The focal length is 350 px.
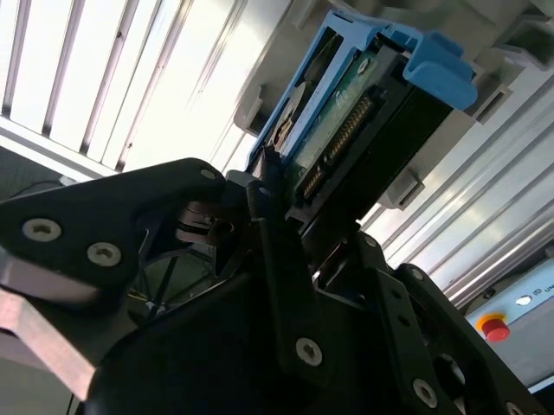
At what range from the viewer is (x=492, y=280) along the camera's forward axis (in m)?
0.456

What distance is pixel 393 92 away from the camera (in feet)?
0.336

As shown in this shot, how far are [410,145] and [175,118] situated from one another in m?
0.289

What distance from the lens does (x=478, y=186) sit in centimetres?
38.2

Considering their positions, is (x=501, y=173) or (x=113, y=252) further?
(x=501, y=173)

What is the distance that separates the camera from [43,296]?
6.2 centimetres

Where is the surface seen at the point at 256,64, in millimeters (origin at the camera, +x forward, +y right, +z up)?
(318, -17, 132)

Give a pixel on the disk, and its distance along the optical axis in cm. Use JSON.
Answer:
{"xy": [342, 130], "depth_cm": 11.4}

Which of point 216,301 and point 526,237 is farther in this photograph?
point 526,237

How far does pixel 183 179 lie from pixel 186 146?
0.278m

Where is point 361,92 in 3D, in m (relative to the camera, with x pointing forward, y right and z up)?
(0.112, 0.028, 0.037)

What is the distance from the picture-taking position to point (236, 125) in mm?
342

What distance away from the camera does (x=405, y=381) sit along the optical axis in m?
0.069

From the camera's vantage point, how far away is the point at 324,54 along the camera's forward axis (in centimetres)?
18.4

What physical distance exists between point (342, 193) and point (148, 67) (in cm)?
27.9

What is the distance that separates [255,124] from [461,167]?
0.229 meters

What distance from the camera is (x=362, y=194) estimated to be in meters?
0.119

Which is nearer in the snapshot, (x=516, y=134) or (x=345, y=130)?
(x=345, y=130)
